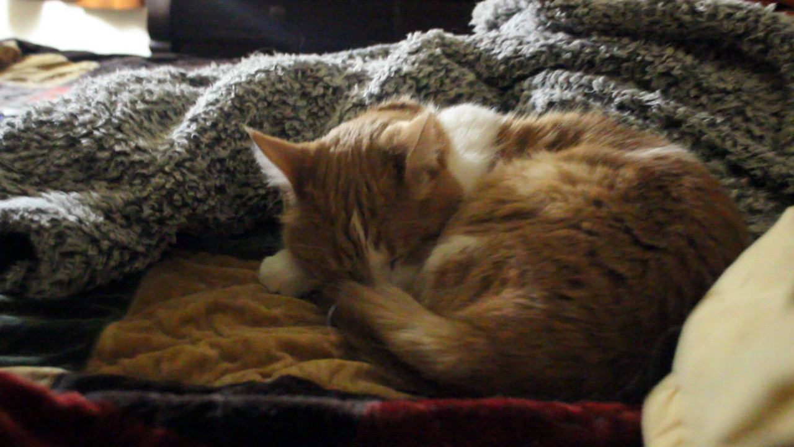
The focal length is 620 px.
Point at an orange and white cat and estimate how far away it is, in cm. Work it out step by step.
Location: (499, 243)
Edges: (284, 218), (725, 266)
Size in the image = √((725 - 284)² + (266 - 218)²) = 444 px
Physical size ≈ 38.0 cm
Distance = focal length × physical size / size in the image = 620 × 38.0 / 444 = 53.1 cm
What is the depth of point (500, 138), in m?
0.680
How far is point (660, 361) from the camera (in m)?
0.434
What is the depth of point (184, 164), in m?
0.655
